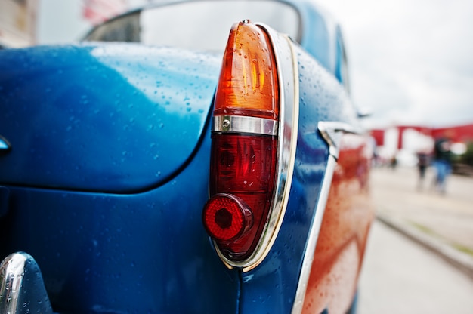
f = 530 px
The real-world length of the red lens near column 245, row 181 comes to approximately 153 mm.
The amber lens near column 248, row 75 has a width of 72 mm.
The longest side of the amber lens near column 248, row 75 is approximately 116 mm.
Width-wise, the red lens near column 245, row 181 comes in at 80 mm.
